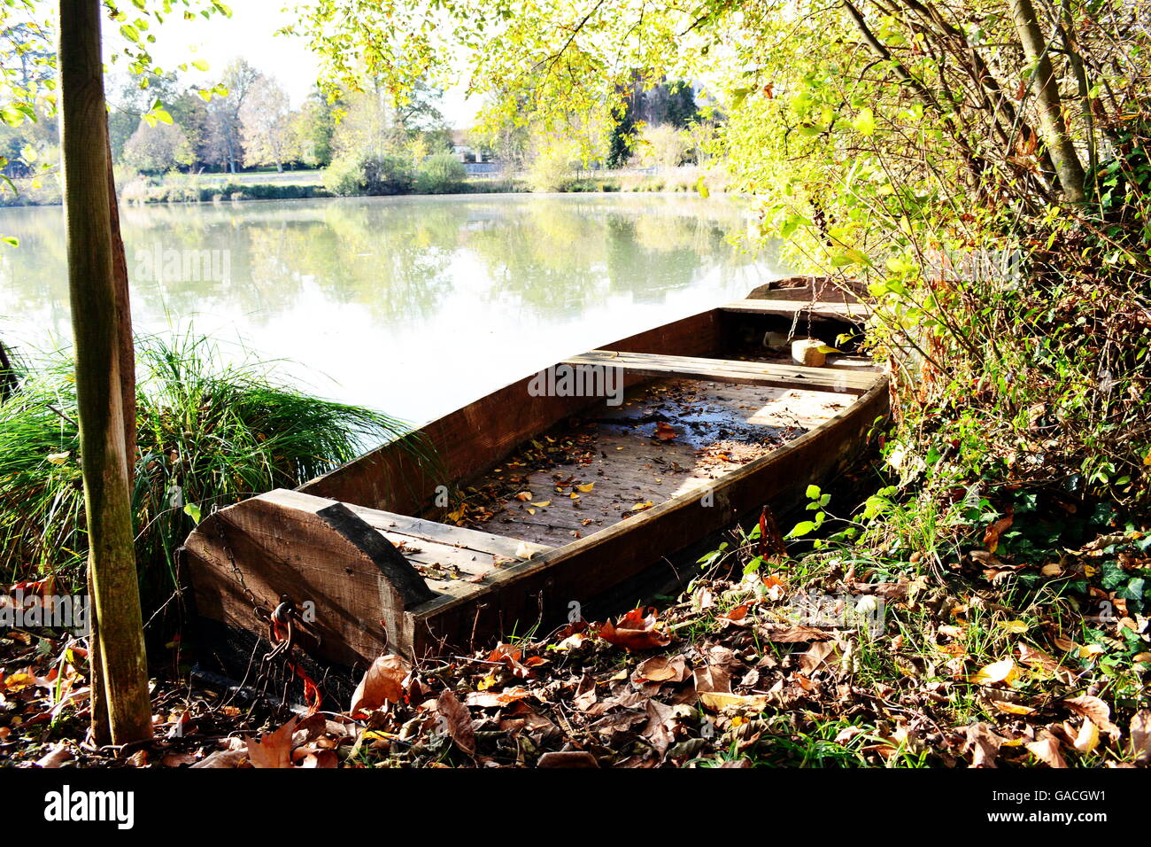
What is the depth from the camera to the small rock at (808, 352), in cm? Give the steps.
Edge pixels: (791, 353), (825, 353)
Physical span across the line of sight ≈ 27.2 cm
Apparent span = 825 - 791 = 34 px
Focal length ≈ 860 px
Distance from the camera = focal length × physical span / apparent span = 860 × 27.2 / 34 = 688.0 cm
